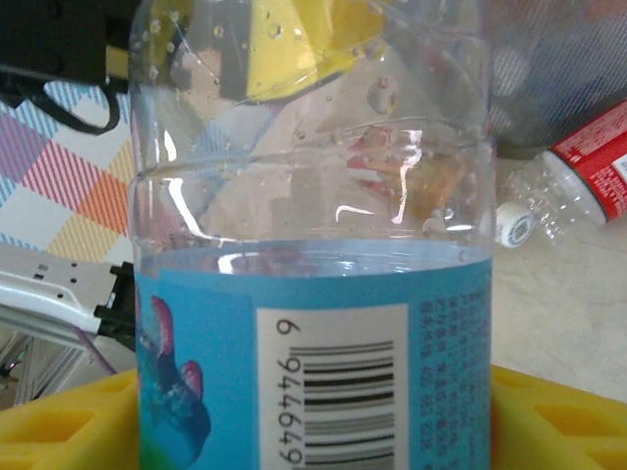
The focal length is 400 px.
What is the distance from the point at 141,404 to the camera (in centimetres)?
6.7

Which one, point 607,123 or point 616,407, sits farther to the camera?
point 607,123

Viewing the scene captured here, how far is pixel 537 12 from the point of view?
0.791 feet

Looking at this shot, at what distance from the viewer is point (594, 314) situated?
0.847 ft

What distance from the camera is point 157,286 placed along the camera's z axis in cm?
6.2

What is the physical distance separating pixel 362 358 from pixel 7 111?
703 mm

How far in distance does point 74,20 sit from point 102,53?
1.1cm

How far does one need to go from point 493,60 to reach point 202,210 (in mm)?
288

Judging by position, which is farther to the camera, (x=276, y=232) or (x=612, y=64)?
(x=612, y=64)

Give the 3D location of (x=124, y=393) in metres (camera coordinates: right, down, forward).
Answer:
(-0.036, 0.030, 0.074)

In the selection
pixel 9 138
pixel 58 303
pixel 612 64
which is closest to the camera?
pixel 612 64

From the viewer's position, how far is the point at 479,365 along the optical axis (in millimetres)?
64

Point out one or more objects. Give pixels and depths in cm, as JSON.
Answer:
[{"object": "blue-label bottle", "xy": [310, 334], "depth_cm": 5.3}, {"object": "table", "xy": [572, 314], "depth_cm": 26.6}, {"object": "red-label bottle", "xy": [592, 159], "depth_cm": 24.4}]

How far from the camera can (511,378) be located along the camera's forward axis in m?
0.081

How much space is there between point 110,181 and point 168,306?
2.274 ft

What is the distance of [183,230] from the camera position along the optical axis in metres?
0.065

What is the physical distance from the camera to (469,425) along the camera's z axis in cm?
6.2

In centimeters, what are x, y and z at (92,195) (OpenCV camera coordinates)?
(-37.5, -6.8, 66.0)
